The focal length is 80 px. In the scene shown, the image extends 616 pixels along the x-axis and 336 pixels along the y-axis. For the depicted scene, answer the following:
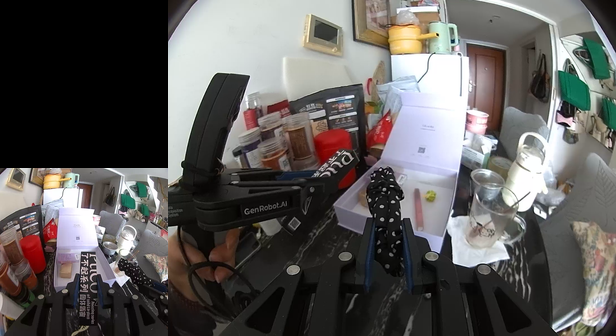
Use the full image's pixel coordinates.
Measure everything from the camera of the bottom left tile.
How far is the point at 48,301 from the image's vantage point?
6.5 centimetres

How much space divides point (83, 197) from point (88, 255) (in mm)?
4004

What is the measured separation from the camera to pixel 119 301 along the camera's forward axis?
0.059 metres

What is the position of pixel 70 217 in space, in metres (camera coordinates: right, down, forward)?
(-0.083, -0.215, 0.458)

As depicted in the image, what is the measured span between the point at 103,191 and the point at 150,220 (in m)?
2.126

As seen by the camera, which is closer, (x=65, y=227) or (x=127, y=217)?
(x=65, y=227)

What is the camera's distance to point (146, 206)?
1541 millimetres

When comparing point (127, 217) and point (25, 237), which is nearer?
point (25, 237)

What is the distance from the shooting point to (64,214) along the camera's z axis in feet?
1.492

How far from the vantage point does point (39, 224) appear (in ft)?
1.083

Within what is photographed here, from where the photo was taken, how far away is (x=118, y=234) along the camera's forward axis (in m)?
0.664

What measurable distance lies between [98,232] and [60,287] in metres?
0.443

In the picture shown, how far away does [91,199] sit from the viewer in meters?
3.161

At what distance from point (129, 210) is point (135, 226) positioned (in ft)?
1.753

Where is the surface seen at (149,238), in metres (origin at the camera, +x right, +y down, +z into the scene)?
(0.542, -0.123, 0.483)

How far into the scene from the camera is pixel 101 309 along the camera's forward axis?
0.708ft

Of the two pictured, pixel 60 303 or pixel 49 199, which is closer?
pixel 60 303
